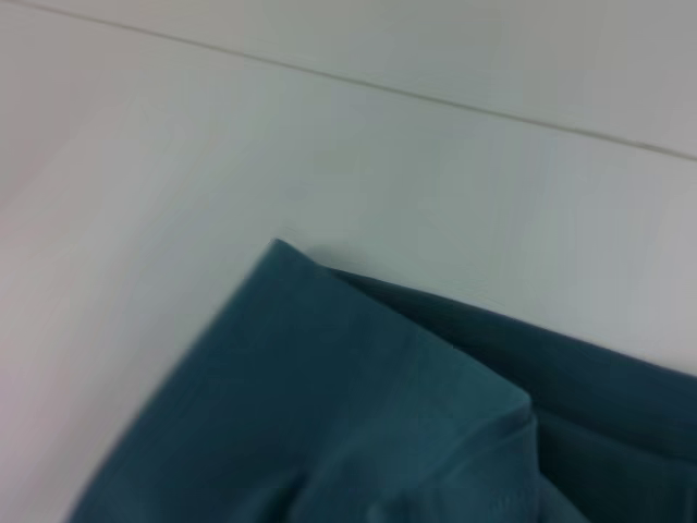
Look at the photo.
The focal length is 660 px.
Query: What's the length of the vector from the point at [224, 224] to the blue shirt at [359, 414]?
Result: 153 millimetres
Query: The blue shirt at [359, 414] vs the point at [233, 123]: is the first one nearer the camera? Answer yes or no.
Result: yes
Query: Need depth of the point at [224, 224] from the camera.
Result: 396 millimetres
